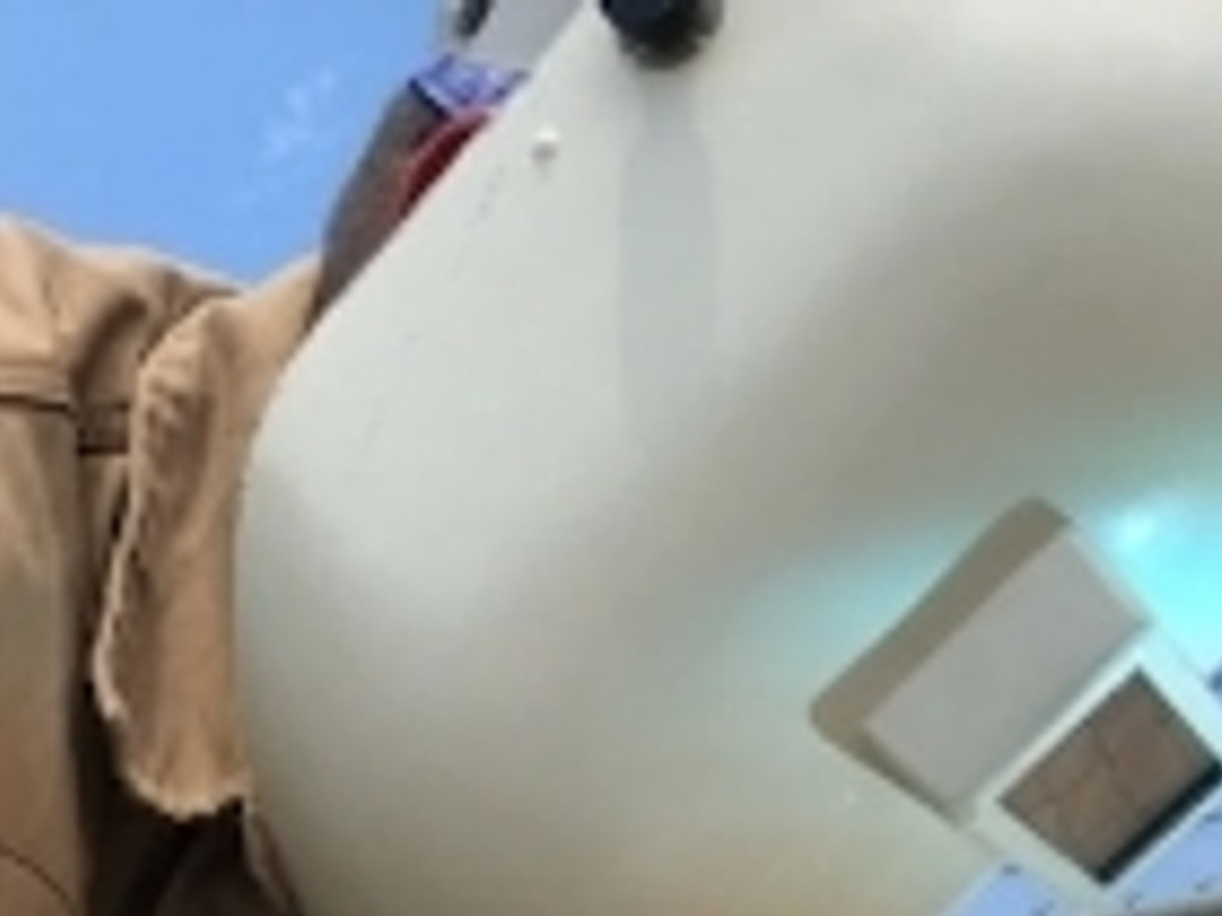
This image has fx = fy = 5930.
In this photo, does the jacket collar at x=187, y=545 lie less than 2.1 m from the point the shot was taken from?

Yes

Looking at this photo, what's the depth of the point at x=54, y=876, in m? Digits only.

1.35

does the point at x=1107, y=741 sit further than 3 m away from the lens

No

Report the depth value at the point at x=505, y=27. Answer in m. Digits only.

1.38

